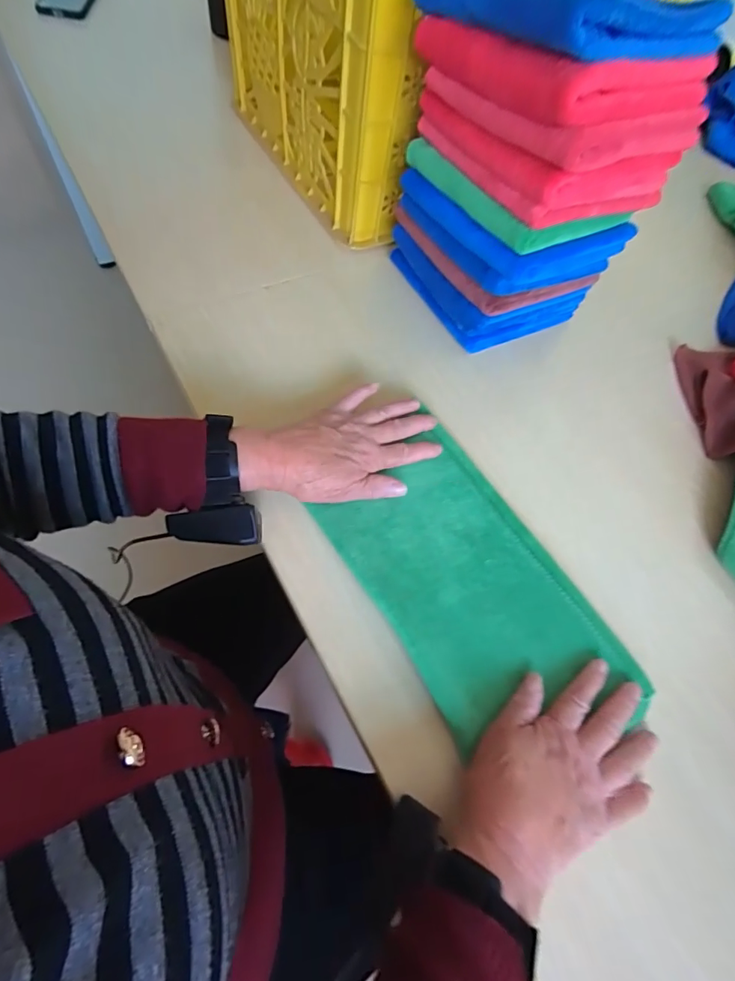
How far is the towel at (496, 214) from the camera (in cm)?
44.9
